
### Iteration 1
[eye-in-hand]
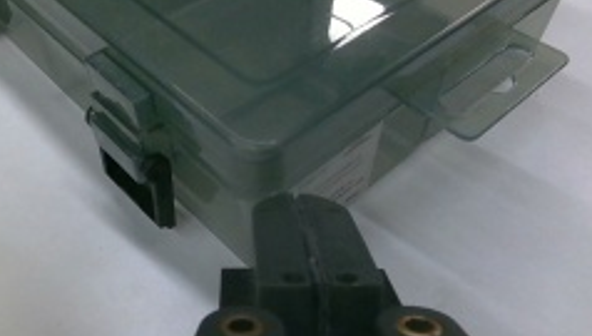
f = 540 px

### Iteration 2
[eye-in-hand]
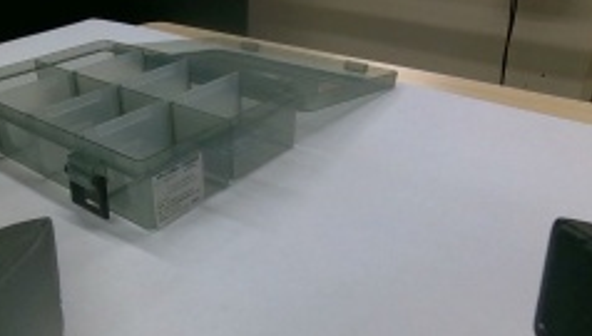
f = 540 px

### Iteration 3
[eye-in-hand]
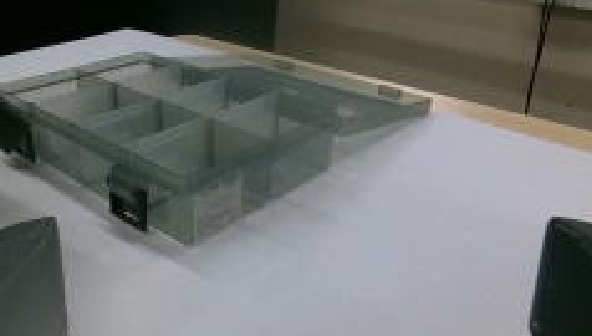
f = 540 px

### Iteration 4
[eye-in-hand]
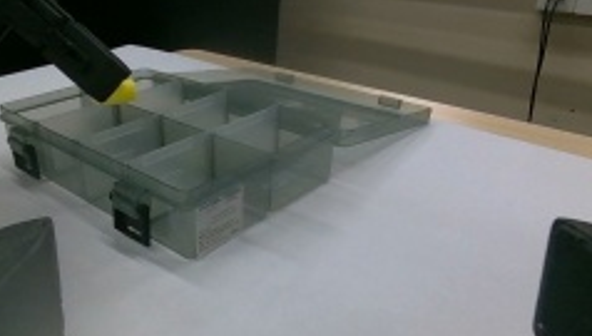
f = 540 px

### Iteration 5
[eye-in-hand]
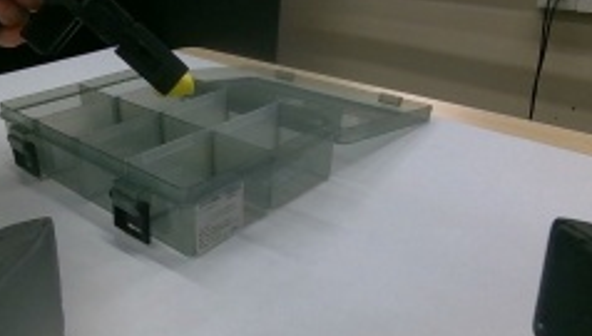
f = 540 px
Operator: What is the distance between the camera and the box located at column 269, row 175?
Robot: About 301 mm.
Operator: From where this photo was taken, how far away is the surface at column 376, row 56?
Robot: About 1643 mm.
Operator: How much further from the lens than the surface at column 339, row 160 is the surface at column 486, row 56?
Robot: About 1100 mm.
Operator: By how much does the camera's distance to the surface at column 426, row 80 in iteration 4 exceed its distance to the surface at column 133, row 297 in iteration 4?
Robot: About 1345 mm.
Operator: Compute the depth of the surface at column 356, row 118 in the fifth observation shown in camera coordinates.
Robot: About 444 mm.
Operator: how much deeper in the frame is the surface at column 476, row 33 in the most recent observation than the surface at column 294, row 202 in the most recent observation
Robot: About 1146 mm.
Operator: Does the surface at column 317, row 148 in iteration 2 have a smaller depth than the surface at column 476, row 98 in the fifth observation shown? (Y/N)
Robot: Y.
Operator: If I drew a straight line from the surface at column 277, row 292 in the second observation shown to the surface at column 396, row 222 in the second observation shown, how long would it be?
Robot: About 81 mm.
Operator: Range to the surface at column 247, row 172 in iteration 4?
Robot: About 282 mm.
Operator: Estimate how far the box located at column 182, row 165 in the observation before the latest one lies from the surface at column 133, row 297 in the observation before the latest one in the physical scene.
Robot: About 91 mm.
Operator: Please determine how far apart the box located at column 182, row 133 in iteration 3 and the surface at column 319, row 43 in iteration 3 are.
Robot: About 1480 mm.
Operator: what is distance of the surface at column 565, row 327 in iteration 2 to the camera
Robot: About 90 mm.
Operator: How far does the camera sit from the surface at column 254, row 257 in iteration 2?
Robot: About 250 mm.
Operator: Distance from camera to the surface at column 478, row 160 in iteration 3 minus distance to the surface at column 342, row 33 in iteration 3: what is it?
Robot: About -1295 mm.
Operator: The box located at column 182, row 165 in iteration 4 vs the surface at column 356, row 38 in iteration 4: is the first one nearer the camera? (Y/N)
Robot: Y.
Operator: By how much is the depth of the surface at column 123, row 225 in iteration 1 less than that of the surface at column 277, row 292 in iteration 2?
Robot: 90 mm.
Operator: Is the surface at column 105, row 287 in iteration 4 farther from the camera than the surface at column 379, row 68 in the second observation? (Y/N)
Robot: N.
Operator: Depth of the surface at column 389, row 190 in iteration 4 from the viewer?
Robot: About 351 mm.
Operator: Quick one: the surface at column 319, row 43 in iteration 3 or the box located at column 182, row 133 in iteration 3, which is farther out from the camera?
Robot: The surface at column 319, row 43 in iteration 3.
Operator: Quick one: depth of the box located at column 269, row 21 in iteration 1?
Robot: About 129 mm.
